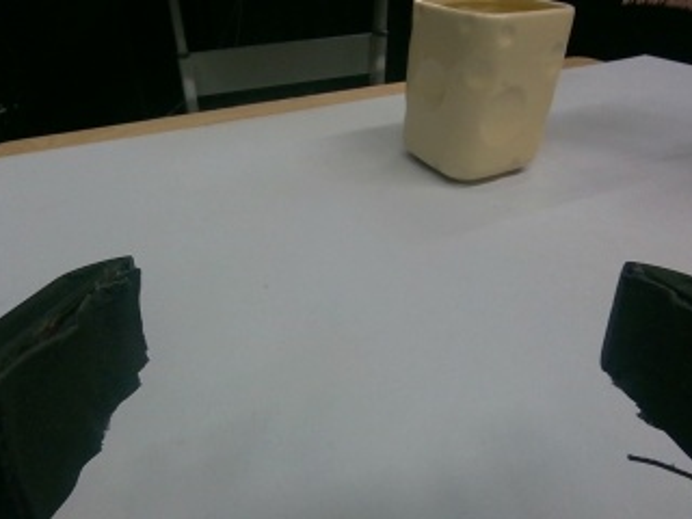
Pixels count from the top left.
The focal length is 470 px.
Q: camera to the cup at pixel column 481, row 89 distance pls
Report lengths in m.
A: 0.296 m
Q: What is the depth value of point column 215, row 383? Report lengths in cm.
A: 19.6 cm
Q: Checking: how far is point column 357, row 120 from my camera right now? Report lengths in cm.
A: 44.7 cm
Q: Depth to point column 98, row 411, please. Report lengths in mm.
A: 72 mm
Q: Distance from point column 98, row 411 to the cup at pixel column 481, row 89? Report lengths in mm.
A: 287 mm
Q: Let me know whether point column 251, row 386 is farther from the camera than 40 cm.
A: no
